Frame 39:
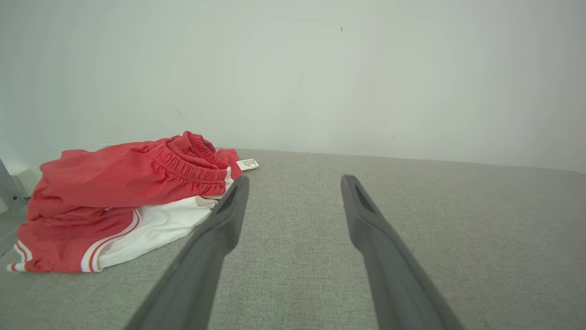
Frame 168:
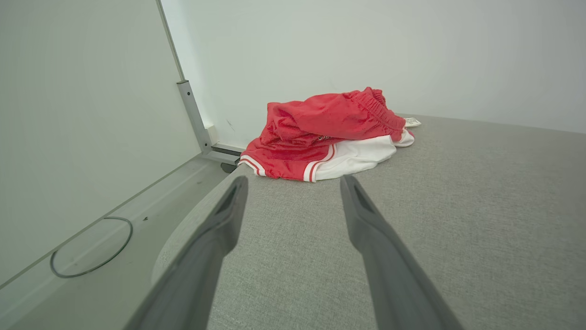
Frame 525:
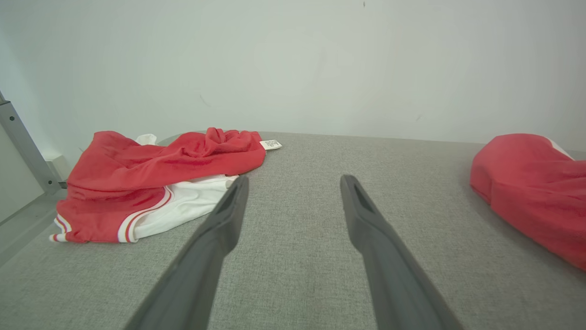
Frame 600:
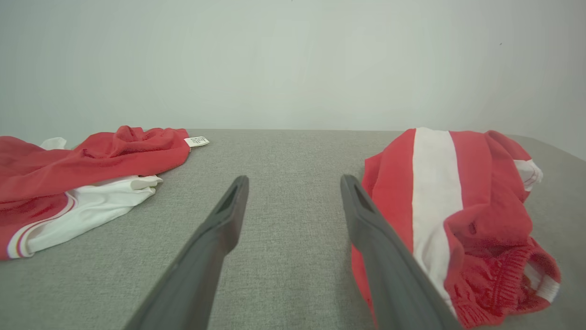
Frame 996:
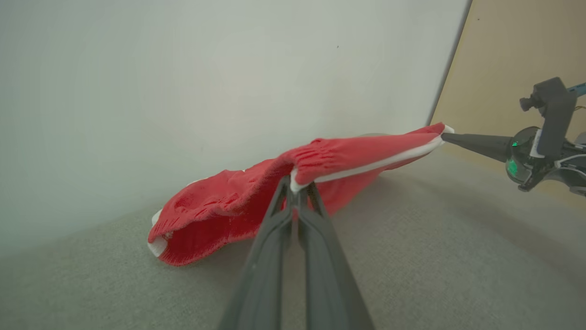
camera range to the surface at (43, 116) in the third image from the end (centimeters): 69.2
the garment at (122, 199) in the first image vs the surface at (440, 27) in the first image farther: surface at (440, 27) in the first image
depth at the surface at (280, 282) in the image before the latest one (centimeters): 18.8
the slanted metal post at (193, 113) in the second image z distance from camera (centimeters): 91.2
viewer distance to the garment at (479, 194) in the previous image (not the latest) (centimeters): 18.6
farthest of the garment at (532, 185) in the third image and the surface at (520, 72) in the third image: surface at (520, 72) in the third image
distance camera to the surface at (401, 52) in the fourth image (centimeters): 59.1
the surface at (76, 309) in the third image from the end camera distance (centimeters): 17.6
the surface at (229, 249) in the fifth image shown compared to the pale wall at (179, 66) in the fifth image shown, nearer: surface at (229, 249) in the fifth image shown
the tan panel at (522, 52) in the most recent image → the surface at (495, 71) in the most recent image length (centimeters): 9.7
